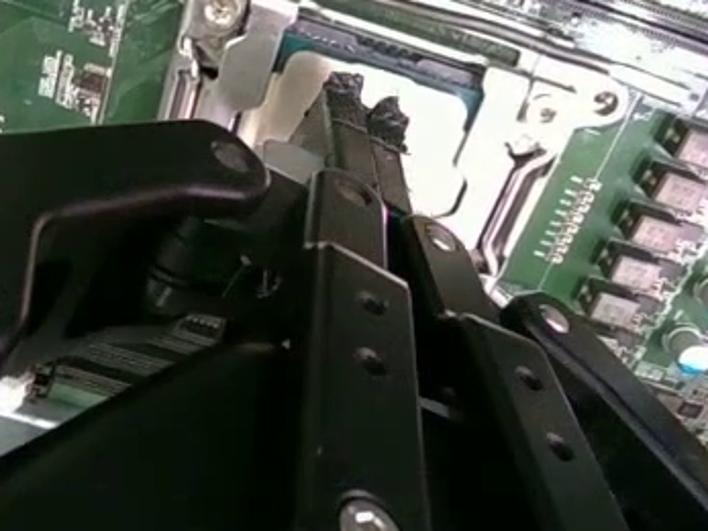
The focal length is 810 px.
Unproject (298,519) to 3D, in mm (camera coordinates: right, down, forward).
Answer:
(-4, 19, 62)

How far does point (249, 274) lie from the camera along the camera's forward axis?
0.11 m

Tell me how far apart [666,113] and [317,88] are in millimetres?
74

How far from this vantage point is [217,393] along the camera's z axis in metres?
0.08

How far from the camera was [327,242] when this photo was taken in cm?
10.4

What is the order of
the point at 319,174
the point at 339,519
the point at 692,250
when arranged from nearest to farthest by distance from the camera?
1. the point at 339,519
2. the point at 319,174
3. the point at 692,250

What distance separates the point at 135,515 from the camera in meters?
0.06

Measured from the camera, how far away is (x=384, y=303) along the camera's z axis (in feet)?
0.31

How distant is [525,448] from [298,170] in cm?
6.4

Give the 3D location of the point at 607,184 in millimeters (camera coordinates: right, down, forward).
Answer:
(55, -18, 182)

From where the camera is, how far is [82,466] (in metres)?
0.07

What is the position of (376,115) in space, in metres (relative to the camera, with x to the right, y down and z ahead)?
(0.004, -0.030, 0.161)

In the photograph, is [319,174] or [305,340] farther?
[319,174]

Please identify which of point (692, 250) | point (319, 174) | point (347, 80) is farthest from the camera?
point (692, 250)

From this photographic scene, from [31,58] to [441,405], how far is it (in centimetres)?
12.0

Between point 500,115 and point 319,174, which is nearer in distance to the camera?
point 319,174

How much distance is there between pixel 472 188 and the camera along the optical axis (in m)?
0.17

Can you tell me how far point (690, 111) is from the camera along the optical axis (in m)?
0.17

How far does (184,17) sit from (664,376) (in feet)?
0.47

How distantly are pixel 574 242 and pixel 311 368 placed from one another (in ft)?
0.41

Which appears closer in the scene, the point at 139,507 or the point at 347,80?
the point at 139,507

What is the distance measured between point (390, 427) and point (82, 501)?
0.092ft

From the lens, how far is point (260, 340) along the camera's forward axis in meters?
0.09
